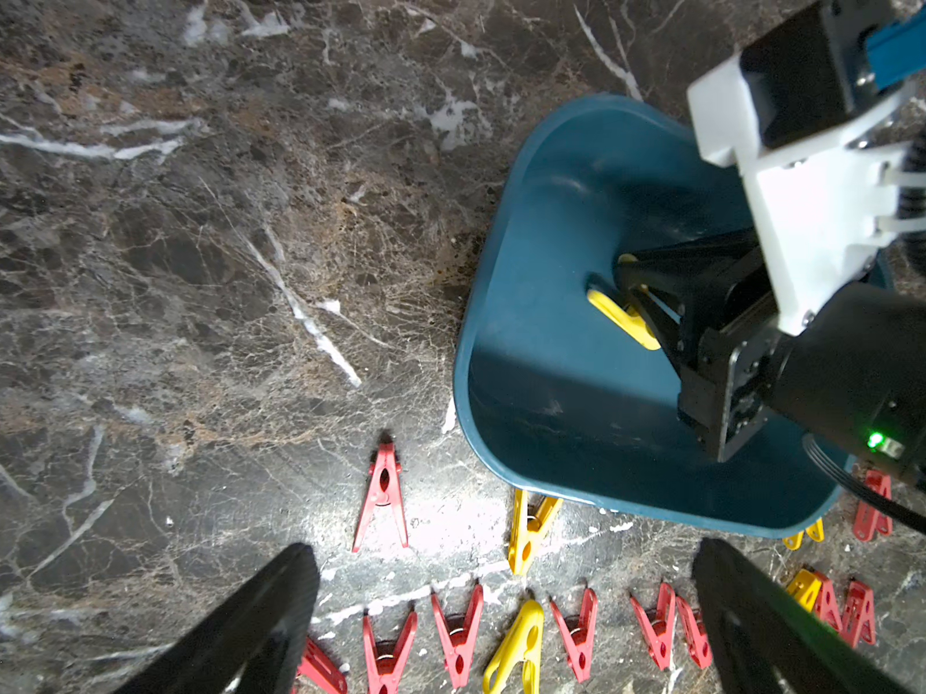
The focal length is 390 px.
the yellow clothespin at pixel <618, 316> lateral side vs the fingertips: right
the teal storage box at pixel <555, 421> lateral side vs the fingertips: right
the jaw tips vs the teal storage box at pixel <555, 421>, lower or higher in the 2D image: lower
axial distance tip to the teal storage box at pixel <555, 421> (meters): 0.13
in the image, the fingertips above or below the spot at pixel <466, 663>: above
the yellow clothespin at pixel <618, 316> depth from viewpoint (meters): 0.23
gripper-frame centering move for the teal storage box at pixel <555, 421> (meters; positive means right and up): (0.03, -0.06)
